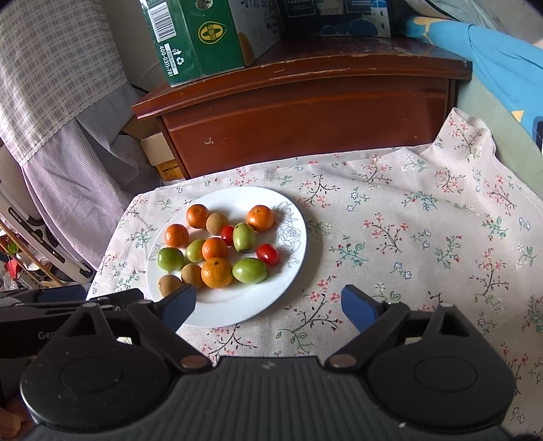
What is the depth value of the plate at (217, 313)?
A. 9.6 in B. 16.9 in
-> A
What's the depth of the dark wooden cabinet at (305, 115) in this frame?
A. 20.6 in B. 12.8 in
-> B
which is nearer, the green carton at (200, 37) or point (425, 157)
A. point (425, 157) B. the green carton at (200, 37)
-> B
Kindly provide the distance between point (115, 77) and point (210, 286).
A. 43.1 in B. 23.0 in C. 80.6 in D. 12.3 in
-> B
Which of the two, point (311, 306) or point (97, 42), is further from the camera?
A. point (97, 42) B. point (311, 306)
-> A
Need to know the nearer one: point (210, 286) or point (310, 406).
A. point (210, 286) B. point (310, 406)
-> B
